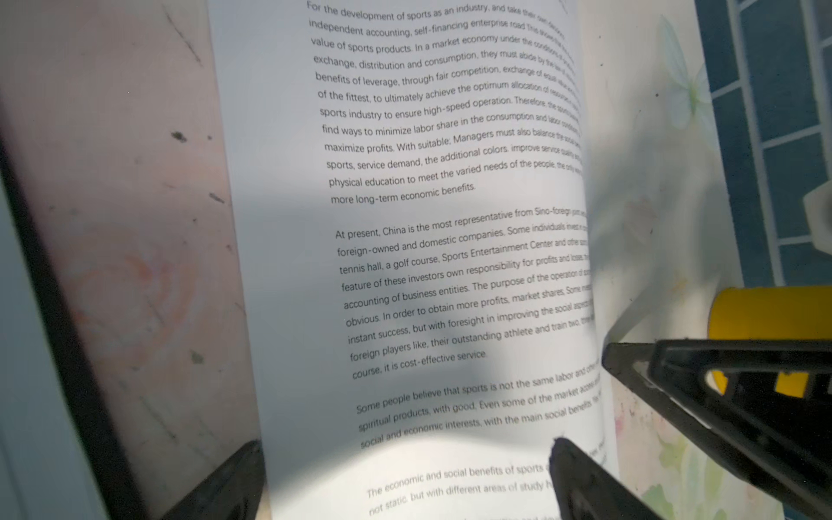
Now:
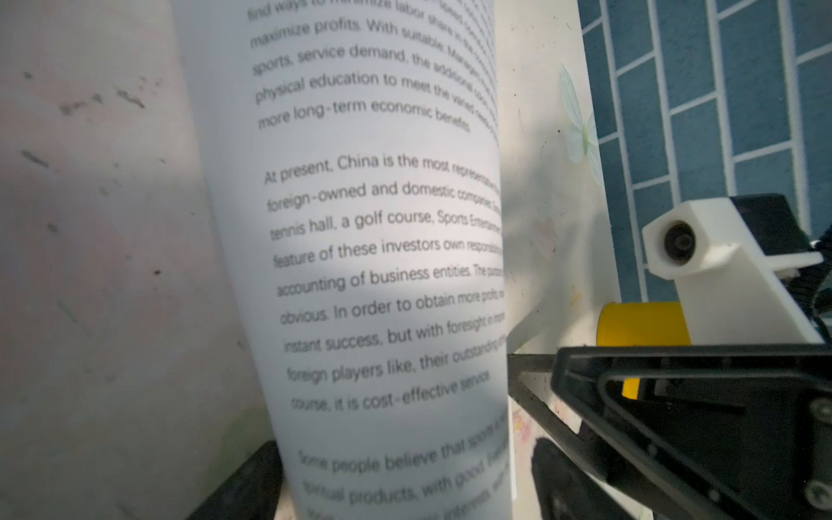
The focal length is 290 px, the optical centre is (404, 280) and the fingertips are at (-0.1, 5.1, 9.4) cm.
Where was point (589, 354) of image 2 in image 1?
[690, 347]
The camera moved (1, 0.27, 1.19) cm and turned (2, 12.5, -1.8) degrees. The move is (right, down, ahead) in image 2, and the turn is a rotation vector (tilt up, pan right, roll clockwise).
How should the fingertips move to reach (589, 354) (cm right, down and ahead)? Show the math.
In image 1: (690, 347)
Lens distortion: small
Without the rotation = (690, 347) rotated by (-2, -12.5, 1.8) degrees = (586, 353)
Shift in x = 586 − 589 = -3 px, too small to triangulate
Depth ≈ 10.1 cm
Right of the camera ≈ 6.5 cm
Down from the camera ≈ 2.4 cm
Offset = (right, down, depth) − fingertips = (6.5, 2.4, 10.1) − (-0.1, 5.1, 9.4) = (6.6, -2.7, 0.7) cm
Between the fingers? no
